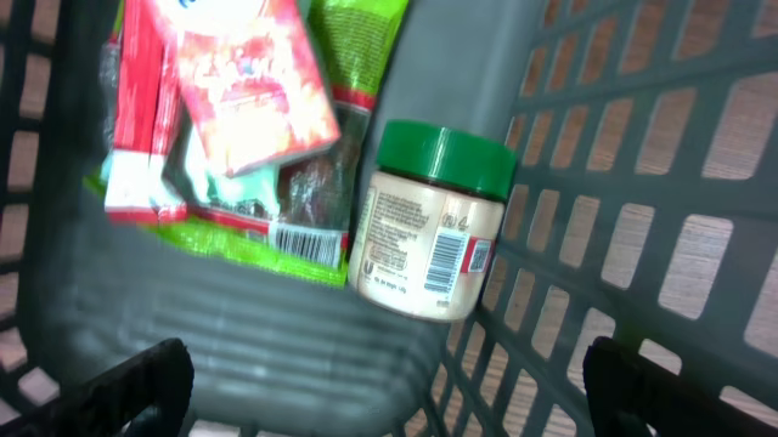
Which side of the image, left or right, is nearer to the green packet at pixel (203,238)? Left
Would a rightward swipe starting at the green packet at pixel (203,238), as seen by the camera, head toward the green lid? Yes
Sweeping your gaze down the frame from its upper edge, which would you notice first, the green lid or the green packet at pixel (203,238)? The green lid
